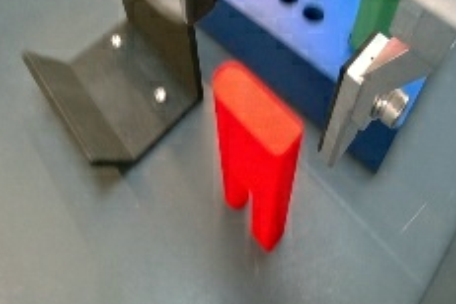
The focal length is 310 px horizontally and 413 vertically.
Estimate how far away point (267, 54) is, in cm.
27.2
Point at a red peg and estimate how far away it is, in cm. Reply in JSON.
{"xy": [259, 137], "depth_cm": 15.0}
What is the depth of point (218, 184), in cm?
25.1
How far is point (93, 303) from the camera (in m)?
0.213
